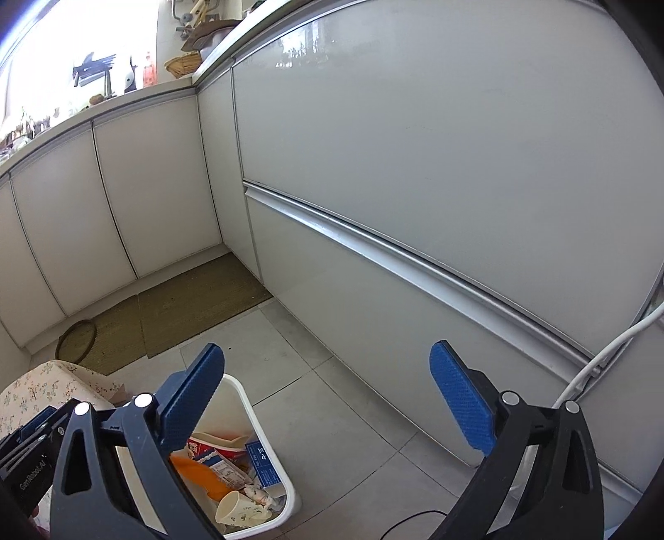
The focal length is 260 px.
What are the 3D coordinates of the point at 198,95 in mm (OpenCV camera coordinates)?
(-446, -625, 645)

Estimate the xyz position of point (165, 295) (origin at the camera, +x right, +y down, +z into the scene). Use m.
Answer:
(-0.635, 0.081, 0.863)

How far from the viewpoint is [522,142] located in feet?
0.436

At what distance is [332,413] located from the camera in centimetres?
52.3

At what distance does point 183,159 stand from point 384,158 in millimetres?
819

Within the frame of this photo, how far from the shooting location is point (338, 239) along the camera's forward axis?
0.367 metres

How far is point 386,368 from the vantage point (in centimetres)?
40.4

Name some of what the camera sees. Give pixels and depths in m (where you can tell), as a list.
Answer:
- bin (259,435): 0.248 m
- white cable (602,353)

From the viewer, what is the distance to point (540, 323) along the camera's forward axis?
0.168 m

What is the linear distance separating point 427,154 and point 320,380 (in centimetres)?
54.8

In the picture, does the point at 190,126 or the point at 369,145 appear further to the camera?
the point at 190,126

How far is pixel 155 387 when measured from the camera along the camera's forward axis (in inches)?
21.50

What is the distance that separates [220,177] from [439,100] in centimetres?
73.0

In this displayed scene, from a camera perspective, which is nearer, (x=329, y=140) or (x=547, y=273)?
(x=547, y=273)

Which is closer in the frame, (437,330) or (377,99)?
(377,99)

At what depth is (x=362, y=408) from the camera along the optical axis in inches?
20.80

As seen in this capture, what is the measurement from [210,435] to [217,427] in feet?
0.095

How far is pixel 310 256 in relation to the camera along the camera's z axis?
0.458m
